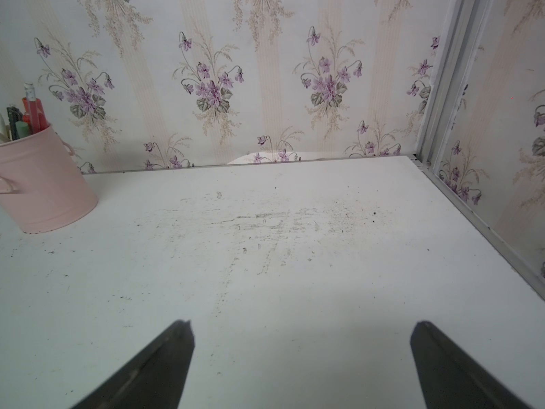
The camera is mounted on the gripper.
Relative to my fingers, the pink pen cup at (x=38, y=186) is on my left.
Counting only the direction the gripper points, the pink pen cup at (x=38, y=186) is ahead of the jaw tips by 20.8 cm.
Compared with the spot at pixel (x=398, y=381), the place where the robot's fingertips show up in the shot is higher.
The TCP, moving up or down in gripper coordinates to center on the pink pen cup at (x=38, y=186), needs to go 2.7 cm down.
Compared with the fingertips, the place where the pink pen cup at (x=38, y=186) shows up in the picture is higher.
